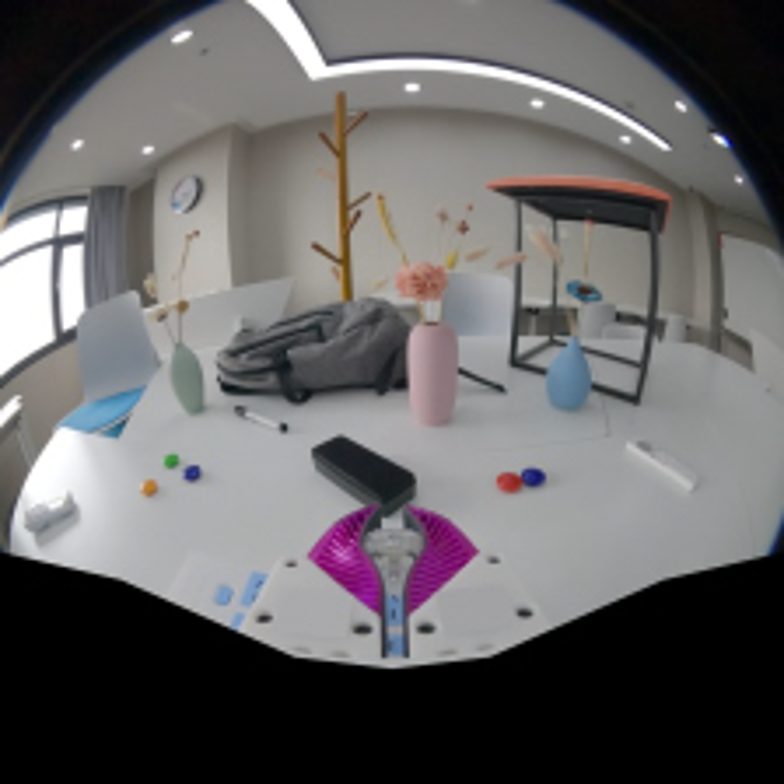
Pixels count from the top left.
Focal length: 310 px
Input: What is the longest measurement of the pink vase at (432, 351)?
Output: 158 mm.
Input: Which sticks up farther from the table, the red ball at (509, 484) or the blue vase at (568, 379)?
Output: The blue vase is taller.
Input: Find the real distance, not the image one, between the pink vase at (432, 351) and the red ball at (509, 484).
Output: The distance is about 215 mm.
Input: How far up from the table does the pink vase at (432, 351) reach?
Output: It's 149 mm tall.
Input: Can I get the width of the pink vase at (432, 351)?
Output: Around 75 mm, I'd say.
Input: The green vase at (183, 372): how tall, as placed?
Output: It's 142 mm tall.
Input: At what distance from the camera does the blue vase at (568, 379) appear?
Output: The camera is 475 mm from the blue vase at (568, 379).
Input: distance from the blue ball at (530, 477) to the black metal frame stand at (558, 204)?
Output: My estimate is 634 mm.
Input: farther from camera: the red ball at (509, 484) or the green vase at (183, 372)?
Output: The green vase sits farther back.
